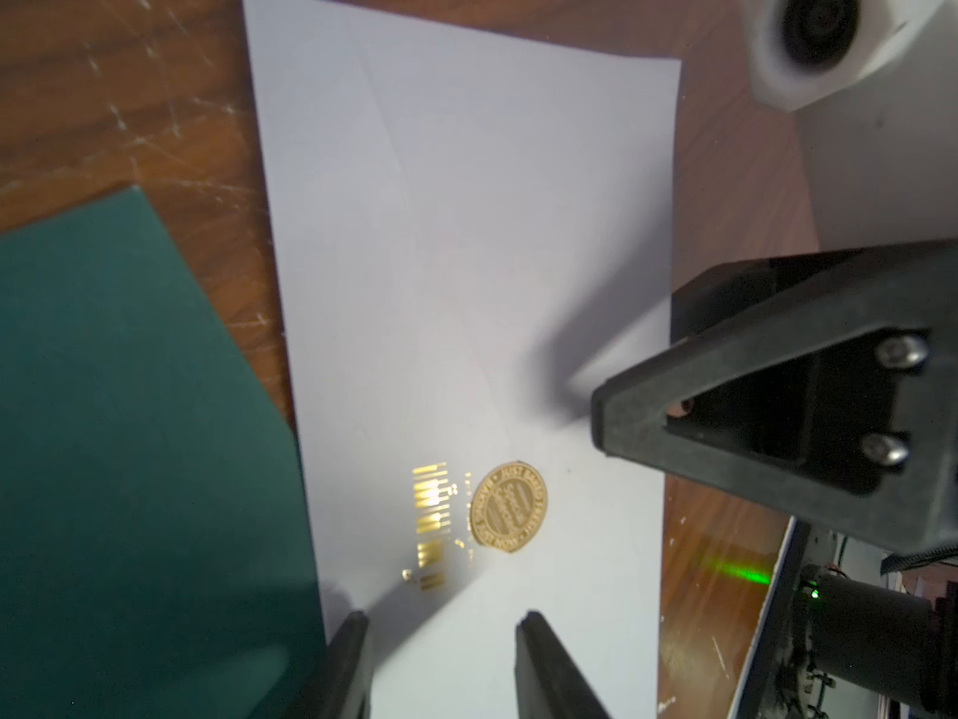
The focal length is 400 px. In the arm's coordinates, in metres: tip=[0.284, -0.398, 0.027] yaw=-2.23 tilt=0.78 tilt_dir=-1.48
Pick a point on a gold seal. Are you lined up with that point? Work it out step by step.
Gold seal: pixel (509, 508)
Where the gripper would land, going straight down: (417, 604)
Offset right in the picture ≈ 0.031 m
Offset up in the picture ≈ 0.019 m
Picture right, in the arm's axes = (cos(yaw), sin(yaw)) = (cos(-2.23), sin(-2.23)) = (-0.612, -0.790)
Picture up, in the arm's axes = (-sin(yaw), cos(yaw)) = (0.790, -0.612)
Move = offset right × picture right + offset up × picture up = 0.031 × (-0.612, -0.790) + 0.019 × (0.790, -0.612) = (-0.004, -0.036) m
Target = tip + move = (0.284, -0.398) + (-0.004, -0.036) = (0.280, -0.434) m
Length of the move = √((-0.004)² + (-0.036)²) = 0.036 m
Lined up (within 0.02 m)? 0.036 ≥ 0.02, so no
